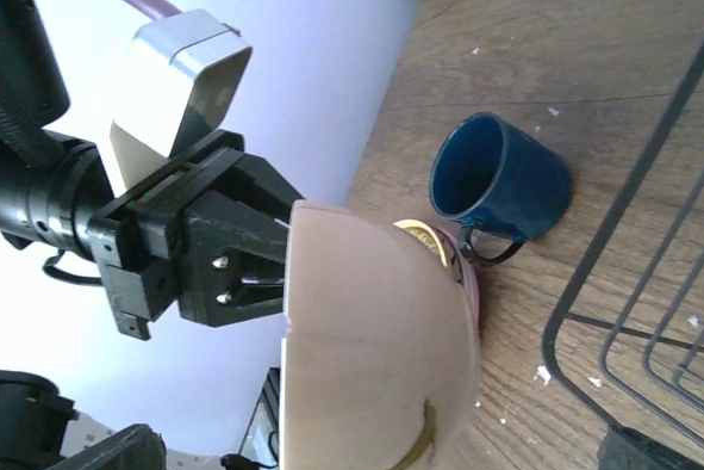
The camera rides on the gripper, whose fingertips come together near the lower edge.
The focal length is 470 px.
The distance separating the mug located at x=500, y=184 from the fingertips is 11.2 in.
